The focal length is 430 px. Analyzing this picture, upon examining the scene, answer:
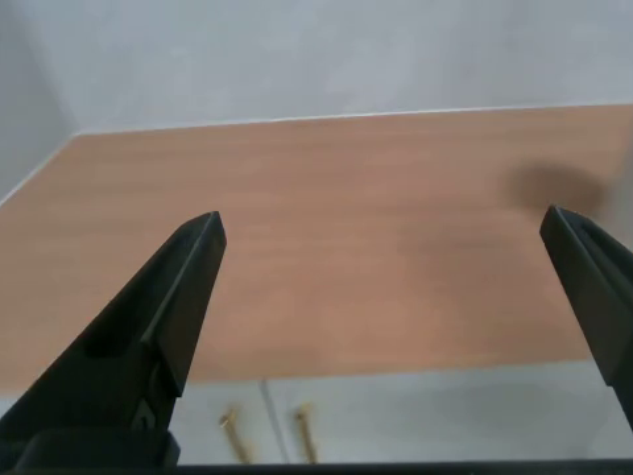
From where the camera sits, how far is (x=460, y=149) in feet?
2.422

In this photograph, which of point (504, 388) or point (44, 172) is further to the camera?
point (44, 172)

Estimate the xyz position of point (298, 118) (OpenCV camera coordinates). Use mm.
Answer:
(-35, -244, 893)

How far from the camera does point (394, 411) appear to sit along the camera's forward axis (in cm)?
48.8

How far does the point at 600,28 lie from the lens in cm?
75.8

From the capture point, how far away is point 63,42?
0.812 m

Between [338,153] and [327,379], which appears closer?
[327,379]

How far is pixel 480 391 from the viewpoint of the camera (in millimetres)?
462

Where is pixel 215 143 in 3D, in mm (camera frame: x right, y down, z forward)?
(-185, -175, 821)

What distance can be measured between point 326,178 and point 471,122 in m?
0.347

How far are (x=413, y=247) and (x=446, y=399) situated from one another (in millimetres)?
184

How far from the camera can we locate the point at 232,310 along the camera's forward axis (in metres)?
0.479

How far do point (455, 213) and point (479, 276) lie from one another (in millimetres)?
128

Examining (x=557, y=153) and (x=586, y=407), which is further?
(x=557, y=153)

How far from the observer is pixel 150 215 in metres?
0.644

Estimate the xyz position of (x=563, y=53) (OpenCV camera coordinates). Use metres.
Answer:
(0.476, -0.355, 0.790)

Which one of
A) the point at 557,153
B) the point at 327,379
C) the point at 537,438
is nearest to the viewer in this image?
the point at 327,379

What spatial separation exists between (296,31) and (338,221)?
0.401 m

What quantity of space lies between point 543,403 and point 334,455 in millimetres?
278

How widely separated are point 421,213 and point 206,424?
14.95 inches

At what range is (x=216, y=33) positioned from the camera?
791 mm

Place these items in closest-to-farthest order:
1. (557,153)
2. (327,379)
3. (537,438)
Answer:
(327,379)
(537,438)
(557,153)

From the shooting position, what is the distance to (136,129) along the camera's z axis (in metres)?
0.901
